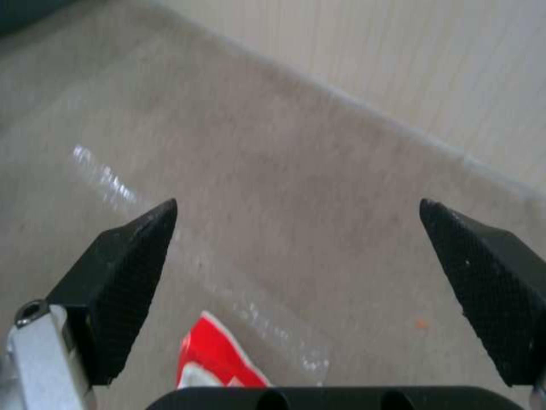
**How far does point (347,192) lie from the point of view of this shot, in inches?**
21.5

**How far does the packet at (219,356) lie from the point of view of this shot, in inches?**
14.1

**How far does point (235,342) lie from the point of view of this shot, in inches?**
14.7

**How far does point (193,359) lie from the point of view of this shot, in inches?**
13.8

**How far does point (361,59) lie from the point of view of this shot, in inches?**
23.0

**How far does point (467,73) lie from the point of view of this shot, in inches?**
19.8

